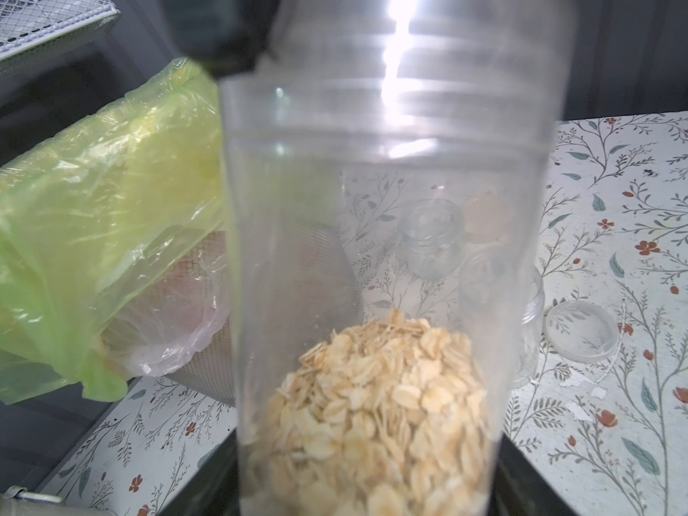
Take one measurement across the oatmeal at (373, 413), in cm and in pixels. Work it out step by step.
Actual size ≈ 5.1 cm
Edges: (265, 413), (486, 413)
Size in the image = 486 - 265 = 221 px
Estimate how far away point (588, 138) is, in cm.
43.8
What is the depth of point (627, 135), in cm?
41.4
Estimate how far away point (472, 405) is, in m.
0.064
